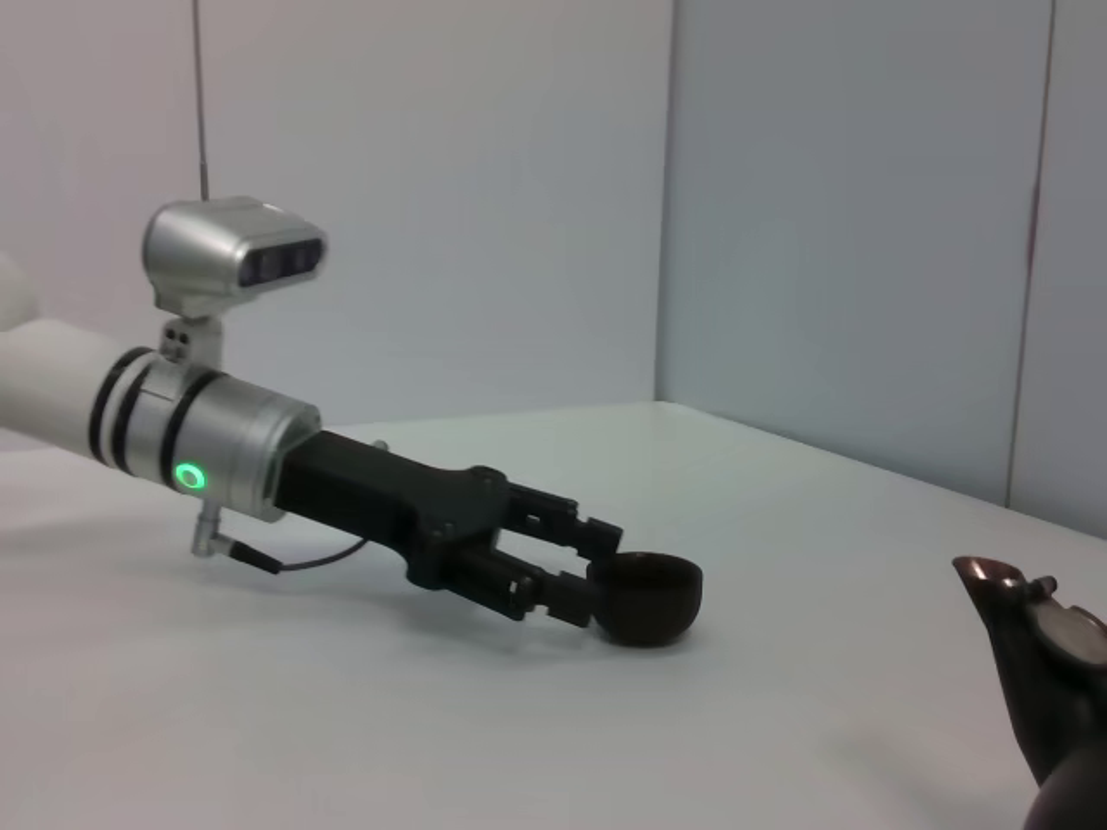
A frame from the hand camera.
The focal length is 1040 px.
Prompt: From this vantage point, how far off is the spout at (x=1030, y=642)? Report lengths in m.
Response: around 0.278 m

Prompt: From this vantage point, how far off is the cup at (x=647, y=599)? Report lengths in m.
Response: around 0.438 m

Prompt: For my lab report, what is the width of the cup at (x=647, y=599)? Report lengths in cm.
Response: around 4.6 cm

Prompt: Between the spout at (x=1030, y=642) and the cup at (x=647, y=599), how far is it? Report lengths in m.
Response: around 0.184 m

